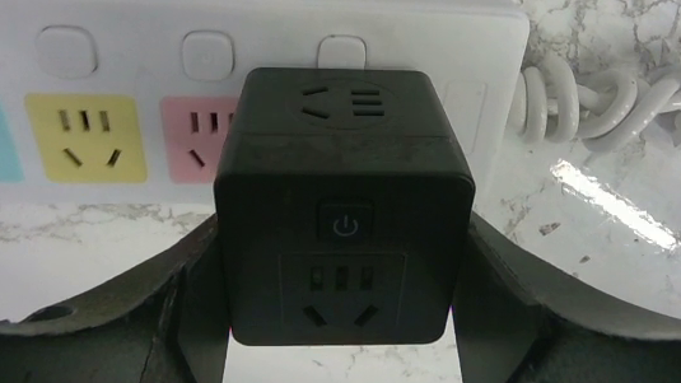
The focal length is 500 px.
How much jaw opening does the black cube adapter plug located at (345, 185) require, in inches?
2.2
Work out how far the black cube adapter plug located at (345, 185) is from the camera's viewpoint. I need it in inches.
4.2
How far away does the white power strip located at (87, 83) sit from the point where this was shot, in inches?
6.1
